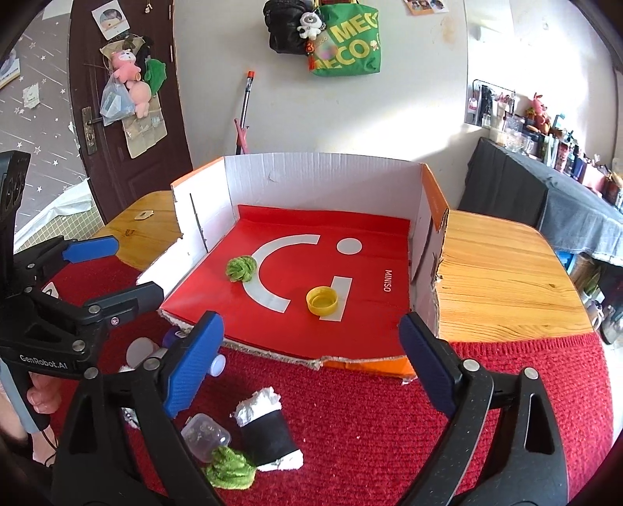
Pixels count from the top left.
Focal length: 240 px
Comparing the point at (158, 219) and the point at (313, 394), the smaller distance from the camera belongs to the point at (313, 394).
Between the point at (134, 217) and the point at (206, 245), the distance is 30.9 centimetres.
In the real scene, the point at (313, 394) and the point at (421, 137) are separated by 126.4 centimetres, point to point.
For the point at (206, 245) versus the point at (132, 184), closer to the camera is the point at (206, 245).
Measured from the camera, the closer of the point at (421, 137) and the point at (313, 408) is the point at (313, 408).
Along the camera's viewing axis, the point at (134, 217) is 44.8 centimetres out.
